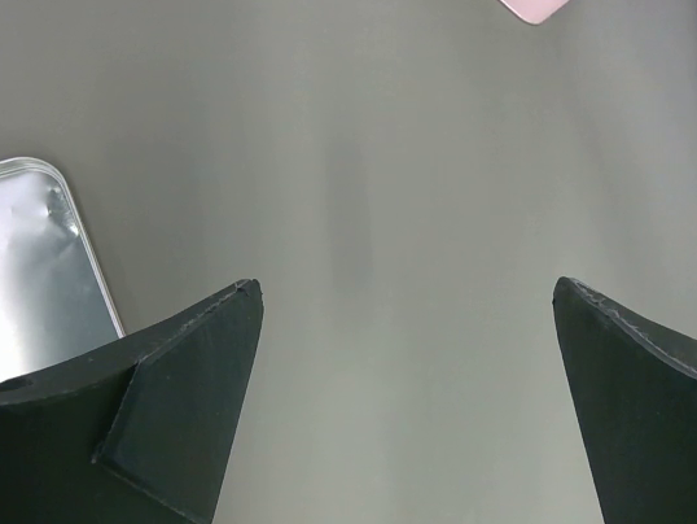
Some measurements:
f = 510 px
Starting at the middle of the photo, does the path to the shiny steel tray at (47, 302) head away from or towards the right border?
Answer:
away from
Is the strip of image to the left of the shiny steel tray at (47, 302) narrower than the strip to its right?
Answer:
yes
